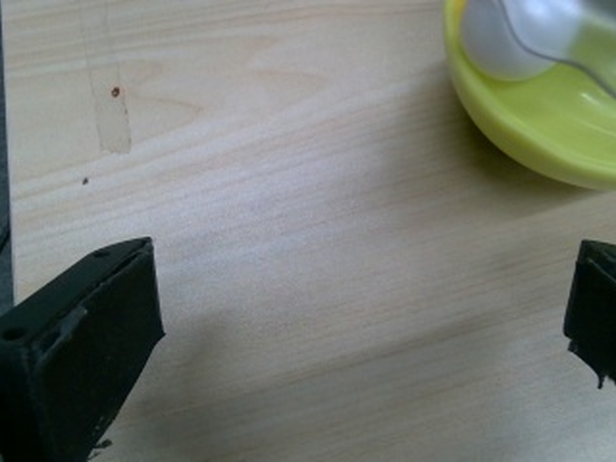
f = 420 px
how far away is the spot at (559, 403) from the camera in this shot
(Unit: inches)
4.2 inches
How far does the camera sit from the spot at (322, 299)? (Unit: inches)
4.6 inches
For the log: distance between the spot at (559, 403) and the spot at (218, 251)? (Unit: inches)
4.0 inches
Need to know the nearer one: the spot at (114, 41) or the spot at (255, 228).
The spot at (255, 228)
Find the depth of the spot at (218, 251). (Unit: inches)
4.8 inches
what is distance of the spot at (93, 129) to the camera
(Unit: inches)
5.3 inches
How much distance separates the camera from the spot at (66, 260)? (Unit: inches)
4.7 inches
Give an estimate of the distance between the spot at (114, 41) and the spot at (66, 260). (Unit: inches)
3.1 inches
